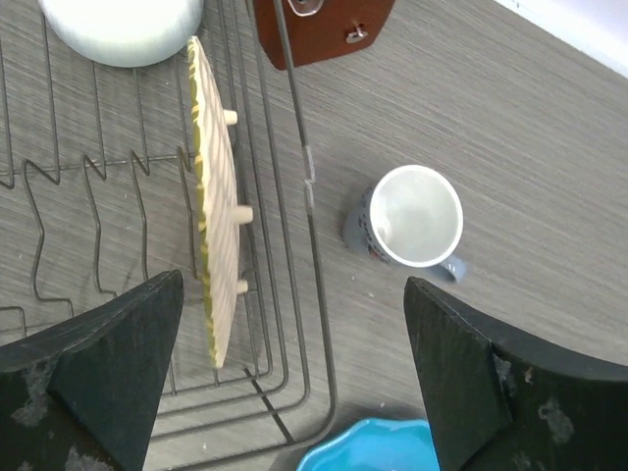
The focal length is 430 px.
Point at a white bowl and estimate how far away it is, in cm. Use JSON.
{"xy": [127, 33], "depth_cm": 29.2}
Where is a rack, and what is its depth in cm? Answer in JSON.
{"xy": [37, 188], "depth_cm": 31.6}
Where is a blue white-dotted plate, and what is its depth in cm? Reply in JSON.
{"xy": [384, 445], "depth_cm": 34.0}
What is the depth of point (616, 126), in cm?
44.7
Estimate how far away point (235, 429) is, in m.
0.327
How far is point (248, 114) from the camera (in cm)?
29.3
